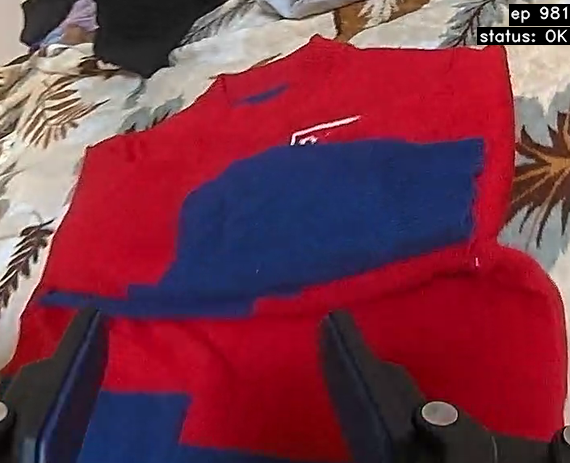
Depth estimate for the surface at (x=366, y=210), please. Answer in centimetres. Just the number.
28.9
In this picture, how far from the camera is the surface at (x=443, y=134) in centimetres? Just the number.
29.4
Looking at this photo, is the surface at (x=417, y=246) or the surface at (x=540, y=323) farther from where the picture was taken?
surface at (x=417, y=246)
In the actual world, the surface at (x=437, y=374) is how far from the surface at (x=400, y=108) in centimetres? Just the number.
18.4
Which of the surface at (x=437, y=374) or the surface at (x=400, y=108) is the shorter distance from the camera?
surface at (x=437, y=374)
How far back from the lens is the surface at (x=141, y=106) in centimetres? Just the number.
55.6
